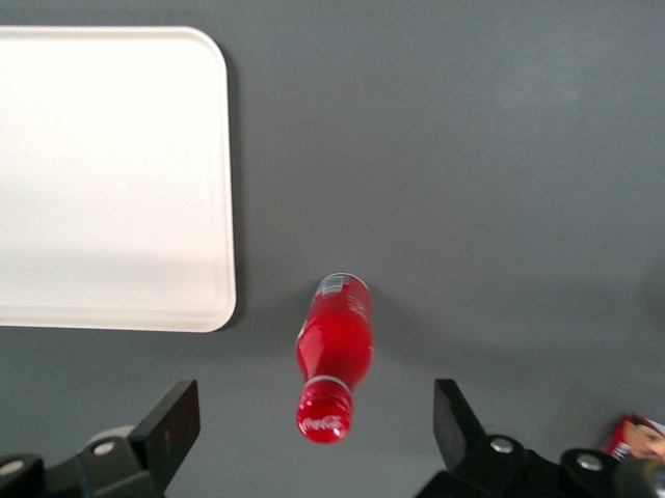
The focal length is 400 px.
(1) Do you have the bottle in sight?
Solution: yes
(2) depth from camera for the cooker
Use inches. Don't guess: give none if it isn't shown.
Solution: none
